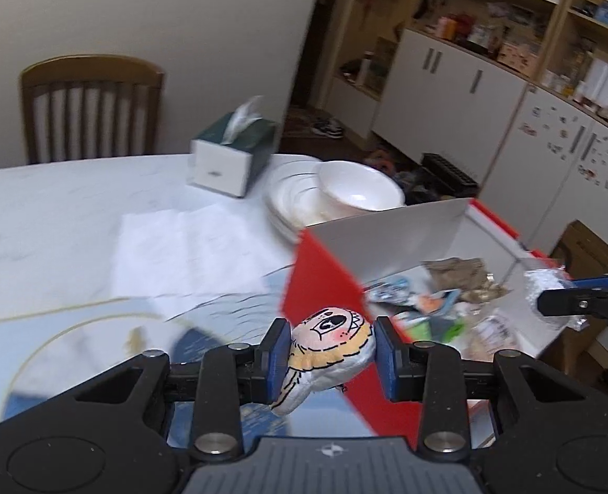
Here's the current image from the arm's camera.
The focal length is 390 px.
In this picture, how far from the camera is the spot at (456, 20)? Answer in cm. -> 213 centimeters or so.
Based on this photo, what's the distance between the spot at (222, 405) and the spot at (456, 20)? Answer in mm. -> I get 2752 millimeters.
